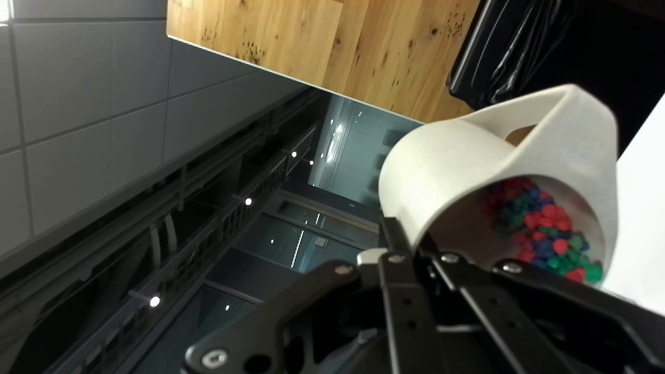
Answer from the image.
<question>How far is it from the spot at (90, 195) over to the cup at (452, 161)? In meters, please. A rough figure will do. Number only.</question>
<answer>2.80</answer>
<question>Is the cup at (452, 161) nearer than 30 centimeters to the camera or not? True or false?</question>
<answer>true</answer>
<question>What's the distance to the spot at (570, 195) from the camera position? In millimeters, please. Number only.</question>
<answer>173</answer>
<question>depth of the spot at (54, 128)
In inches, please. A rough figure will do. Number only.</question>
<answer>79</answer>
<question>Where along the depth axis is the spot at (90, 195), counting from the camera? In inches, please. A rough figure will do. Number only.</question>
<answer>96</answer>
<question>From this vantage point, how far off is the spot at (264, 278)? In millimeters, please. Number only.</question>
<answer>5143</answer>
